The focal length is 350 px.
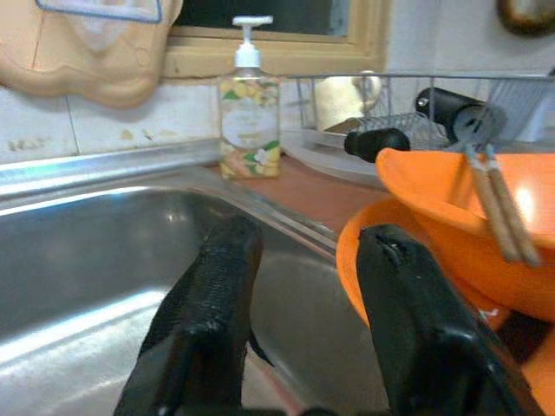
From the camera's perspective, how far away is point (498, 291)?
0.17m

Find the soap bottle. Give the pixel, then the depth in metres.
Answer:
(249,117), 0.411 metres

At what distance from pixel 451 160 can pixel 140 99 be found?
0.37m

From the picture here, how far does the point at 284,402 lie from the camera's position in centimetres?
31.1

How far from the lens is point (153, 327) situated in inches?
2.49

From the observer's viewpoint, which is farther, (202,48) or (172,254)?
(202,48)

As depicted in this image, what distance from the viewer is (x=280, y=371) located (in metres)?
0.33

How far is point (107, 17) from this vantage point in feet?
1.21

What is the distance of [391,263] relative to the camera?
7.6cm

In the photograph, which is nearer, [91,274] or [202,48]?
[91,274]

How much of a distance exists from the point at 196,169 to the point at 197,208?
7.9 cm

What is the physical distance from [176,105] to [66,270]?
25.4cm

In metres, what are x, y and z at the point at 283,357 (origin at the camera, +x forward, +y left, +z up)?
(0.325, -0.003, -0.138)

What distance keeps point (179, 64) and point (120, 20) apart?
0.10 metres

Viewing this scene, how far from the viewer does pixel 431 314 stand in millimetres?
62

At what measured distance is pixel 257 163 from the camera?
431mm

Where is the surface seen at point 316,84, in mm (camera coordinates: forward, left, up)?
(524, -54, 187)

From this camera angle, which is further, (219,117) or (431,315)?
(219,117)
